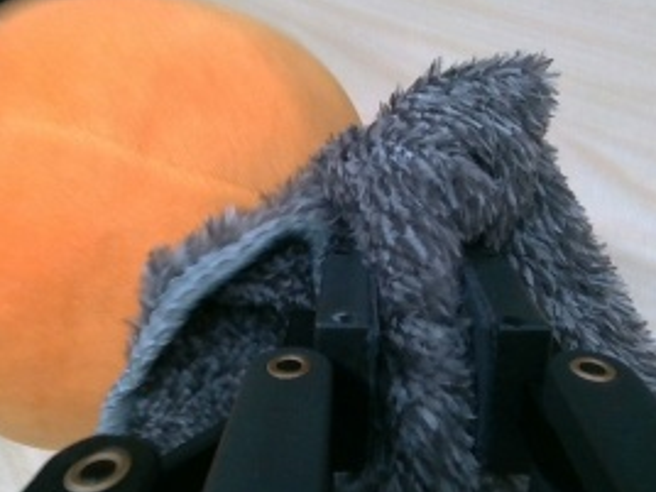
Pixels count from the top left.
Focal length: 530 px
- Tell me the distance from the camera to the spot at (571, 226). (Unit: centimeters) Answer in a sentence.
- The spot at (571, 226) appears at a camera distance of 10.4 cm.
- Tell me the distance from the camera to the ball located at (82, 194). (Unit: centimeters) Answer in a sentence.
- The ball located at (82, 194) appears at a camera distance of 11.4 cm.
- Tell me the distance from the camera to the cloth located at (451, 157). (Unit: centimeters) Answer in a sentence.
- The cloth located at (451, 157) appears at a camera distance of 8.9 cm.
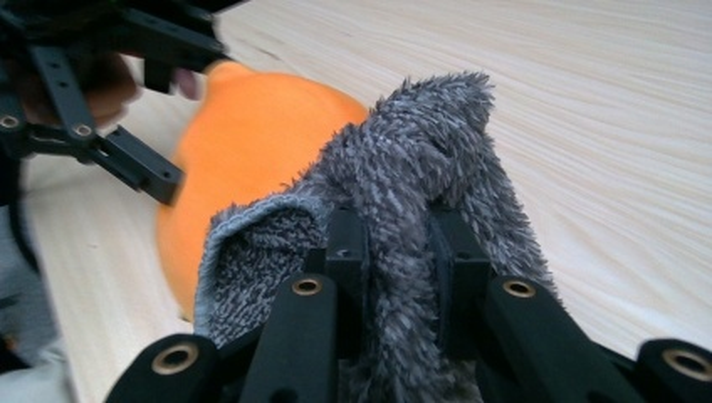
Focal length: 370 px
- Tell me the distance from the camera to the grey fuzzy cloth located at (420, 177). (Unit: centimeters) Answer in a sentence.
- The grey fuzzy cloth located at (420, 177) appears at a camera distance of 8.9 cm.
- Tell me the distance from the camera to the spot at (267, 277). (Unit: centimeters) Answer in a sentence.
- The spot at (267, 277) appears at a camera distance of 9.6 cm.
- Tell me the distance from the camera to the spot at (489, 56). (Unit: centimeters) Answer in a sentence.
- The spot at (489, 56) appears at a camera distance of 34.1 cm.
